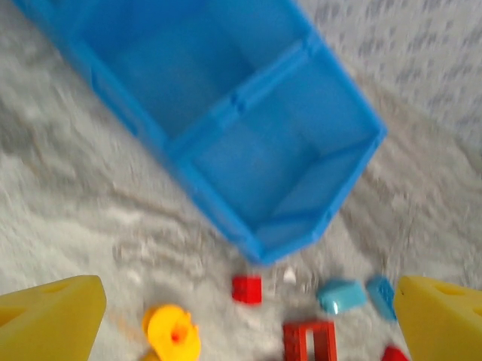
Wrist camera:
For the red frame lego located at (295, 331) and the blue bin located at (245, 103), which is closer to the gripper's fingertips?

The blue bin

Where the red frame lego located at (295, 331) is the reference, is the small blue brick located at (380, 289) right or left of it in the photo?

Right

Along the camera's depth axis, is the small blue brick located at (380, 289) closer or farther than the blue bin located at (245, 103)?

Farther

Say whether the small blue brick located at (380, 289) appears up or down from the blue bin located at (245, 103) in the image.

Down

